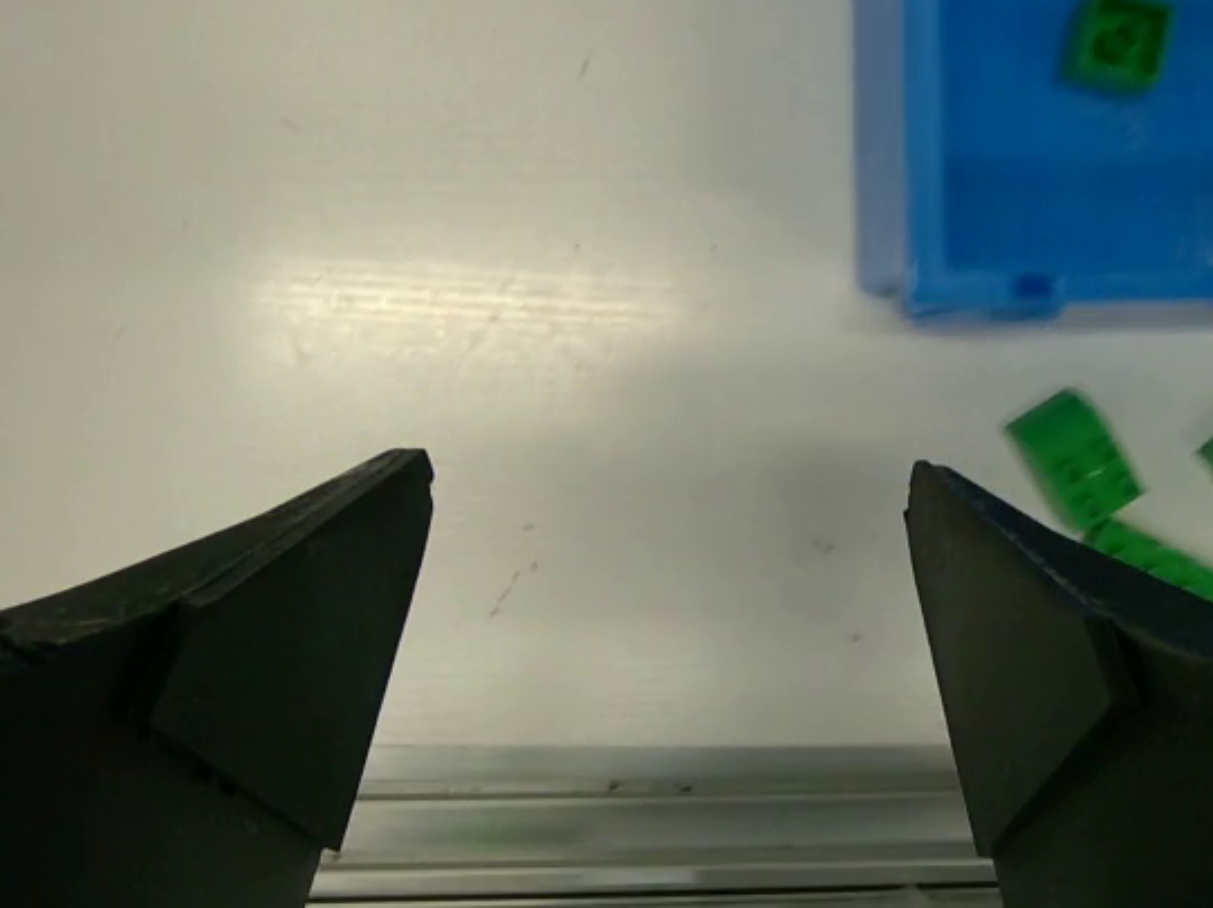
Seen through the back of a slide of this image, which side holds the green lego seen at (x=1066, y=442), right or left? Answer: Left.
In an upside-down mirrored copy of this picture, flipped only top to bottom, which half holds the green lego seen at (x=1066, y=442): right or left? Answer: Right.
